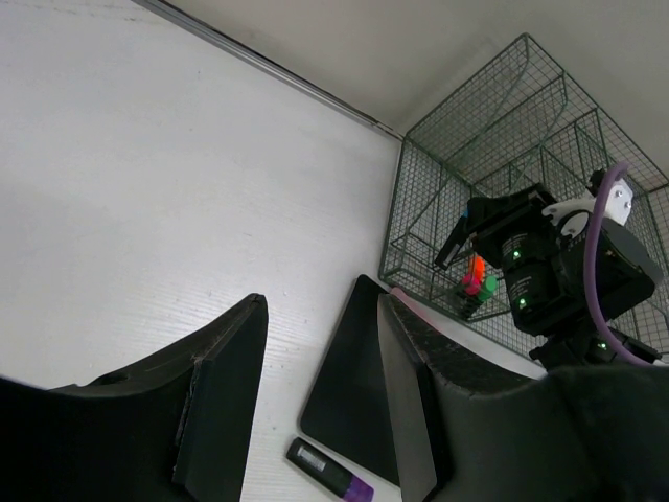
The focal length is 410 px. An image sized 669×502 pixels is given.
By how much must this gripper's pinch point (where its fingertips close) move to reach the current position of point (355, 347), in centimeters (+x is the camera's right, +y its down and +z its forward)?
(2.8, 9.5, 35.2)

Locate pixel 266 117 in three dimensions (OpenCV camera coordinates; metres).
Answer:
(-0.101, -0.195, 0.572)

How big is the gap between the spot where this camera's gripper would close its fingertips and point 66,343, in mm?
305

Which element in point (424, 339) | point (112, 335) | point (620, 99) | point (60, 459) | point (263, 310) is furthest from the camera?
point (620, 99)

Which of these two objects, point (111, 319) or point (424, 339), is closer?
point (424, 339)

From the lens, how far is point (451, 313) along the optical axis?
620 mm

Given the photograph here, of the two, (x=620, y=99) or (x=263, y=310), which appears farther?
(x=620, y=99)

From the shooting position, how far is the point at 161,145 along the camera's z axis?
0.47 metres

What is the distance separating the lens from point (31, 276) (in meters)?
0.35

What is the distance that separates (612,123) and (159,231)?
0.72m

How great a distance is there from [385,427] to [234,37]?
1.866ft

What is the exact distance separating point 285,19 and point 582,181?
58.9cm

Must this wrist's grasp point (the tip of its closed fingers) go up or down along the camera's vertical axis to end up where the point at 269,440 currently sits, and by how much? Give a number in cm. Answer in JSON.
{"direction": "down", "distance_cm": 16.8}

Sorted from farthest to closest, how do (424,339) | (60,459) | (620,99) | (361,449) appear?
1. (620,99)
2. (361,449)
3. (424,339)
4. (60,459)

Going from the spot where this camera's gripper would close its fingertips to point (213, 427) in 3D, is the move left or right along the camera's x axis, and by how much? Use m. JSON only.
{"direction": "left", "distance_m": 0.021}

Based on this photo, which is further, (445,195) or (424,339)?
(445,195)

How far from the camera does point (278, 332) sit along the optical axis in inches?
18.07

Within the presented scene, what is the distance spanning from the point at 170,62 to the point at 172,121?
94 millimetres

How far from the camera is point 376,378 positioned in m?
0.50

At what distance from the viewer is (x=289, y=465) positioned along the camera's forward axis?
1.339 feet

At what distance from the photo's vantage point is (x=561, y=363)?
365 millimetres

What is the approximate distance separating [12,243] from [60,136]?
0.12 m

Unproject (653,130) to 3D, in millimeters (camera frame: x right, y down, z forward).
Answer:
(539, -216, 690)

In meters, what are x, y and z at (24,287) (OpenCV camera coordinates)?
(-0.267, 0.026, 0.345)

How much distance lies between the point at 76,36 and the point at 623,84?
0.75 metres

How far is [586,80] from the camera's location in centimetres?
61.6

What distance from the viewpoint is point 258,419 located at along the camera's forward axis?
40.9cm
